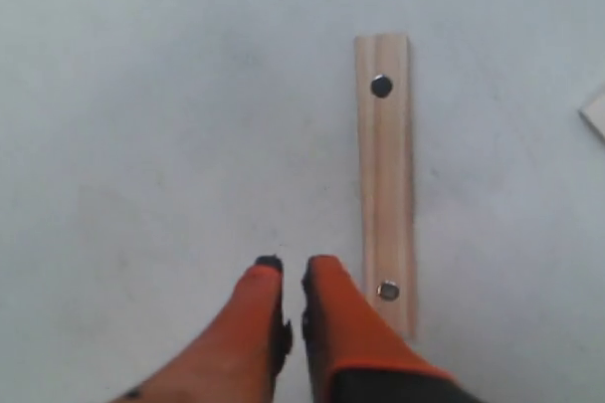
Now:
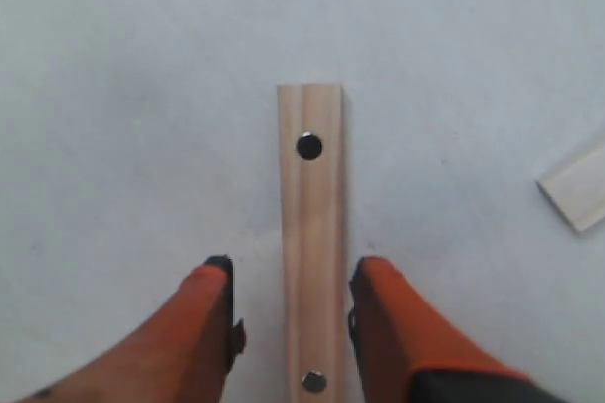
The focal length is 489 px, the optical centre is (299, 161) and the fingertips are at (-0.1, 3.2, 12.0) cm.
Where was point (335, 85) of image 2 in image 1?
[402, 34]
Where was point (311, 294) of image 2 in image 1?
[385, 215]
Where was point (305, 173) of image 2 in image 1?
[378, 109]
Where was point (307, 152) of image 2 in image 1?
[380, 91]
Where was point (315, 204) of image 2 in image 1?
[387, 134]
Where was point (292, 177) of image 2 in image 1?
[367, 113]
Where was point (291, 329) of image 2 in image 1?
[367, 246]
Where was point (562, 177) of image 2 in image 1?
[596, 104]
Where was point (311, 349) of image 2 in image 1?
[385, 263]
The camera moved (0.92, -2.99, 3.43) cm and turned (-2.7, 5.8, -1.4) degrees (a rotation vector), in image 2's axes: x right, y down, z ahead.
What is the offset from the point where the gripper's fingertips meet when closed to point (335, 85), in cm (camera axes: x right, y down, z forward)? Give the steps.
Match in image 1: (402, 34)
Lens distortion: small
Without the rotation = (402, 34) rotated by (2.7, -5.8, 1.4) degrees = (356, 13)
Disparity in y = 13 - 85 = -72 px
Pixels from centre = 13 - 161 = -148 px
Depth = (focal length * move down - pixels from centre * move ahead) / disparity = (489 * (-2.99) - (-148) * 3.43) / (-72) = (-1462.11 - (-507.64)) / (-72) = -954.47 / (-72) = 13.3 cm
Right of the camera = (x - centre x) * depth / focal length = (335 - 299) * 13.3 / 489 = 1.0 cm
Down from the camera = (y - centre y) * depth / focal length = (85 - 161) * 13.3 / 489 = -2.1 cm
From the fingertips = (right, down, depth) - fingertips = (1.0, -2.1, 13.3) - (-0.1, 3.2, 12.0) = (1.1, -5.3, 1.3) cm
Between the fingers? no
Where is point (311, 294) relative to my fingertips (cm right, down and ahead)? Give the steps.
Match in image 1: (385, 215)
Lens distortion: small
Without the rotation = (385, 215) rotated by (2.7, -5.8, 1.4) degrees = (333, 193)
Disparity in y = 193 - 294 = -101 px
Pixels from centre = 193 - 161 = 32 px
Depth = (focal length * move down - pixels from centre * move ahead) / disparity = (489 * (-2.99) - 32 * 3.43) / (-101) = (-1462.11 - 109.76) / (-101) = -1571.87 / (-101) = 15.6 cm
Right of the camera = (x - centre x) * depth / focal length = (311 - 299) * 15.6 / 489 = 0.4 cm
Down from the camera = (y - centre y) * depth / focal length = (294 - 161) * 15.6 / 489 = 4.2 cm
From the fingertips = (right, down, depth) - fingertips = (0.4, 4.2, 15.6) - (-0.1, 3.2, 12.0) = (0.5, 1.0, 3.6) cm
Between the fingers? no
